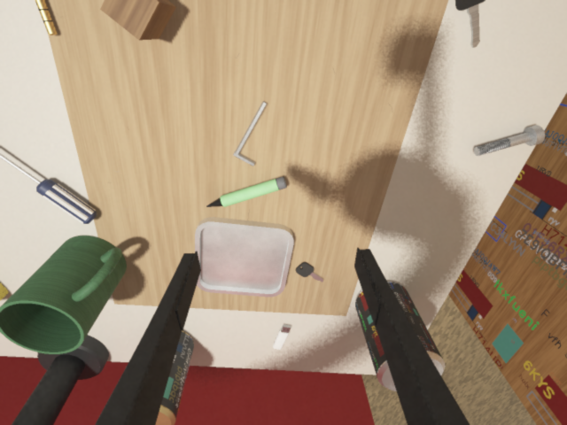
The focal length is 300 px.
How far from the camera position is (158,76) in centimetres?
26.6

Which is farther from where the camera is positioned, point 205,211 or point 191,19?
point 205,211

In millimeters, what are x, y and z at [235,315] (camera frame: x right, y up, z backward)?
(-69, -148, -429)

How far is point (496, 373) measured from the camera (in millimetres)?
2092

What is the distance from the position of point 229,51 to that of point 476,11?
0.21 metres

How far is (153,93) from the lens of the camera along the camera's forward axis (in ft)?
0.90

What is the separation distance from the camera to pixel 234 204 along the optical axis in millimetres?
335

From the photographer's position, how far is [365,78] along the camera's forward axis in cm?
27.2

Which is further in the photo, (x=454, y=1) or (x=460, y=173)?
(x=460, y=173)

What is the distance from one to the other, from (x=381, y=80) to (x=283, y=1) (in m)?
0.11

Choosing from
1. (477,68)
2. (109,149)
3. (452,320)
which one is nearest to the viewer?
(477,68)

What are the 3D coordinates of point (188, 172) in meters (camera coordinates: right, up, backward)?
(-0.100, 0.042, -0.313)

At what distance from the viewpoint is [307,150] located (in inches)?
12.04

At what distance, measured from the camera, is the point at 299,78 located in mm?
270

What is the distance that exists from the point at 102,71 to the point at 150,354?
265 mm

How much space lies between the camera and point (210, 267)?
1.236ft

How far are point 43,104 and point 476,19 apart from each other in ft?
1.27
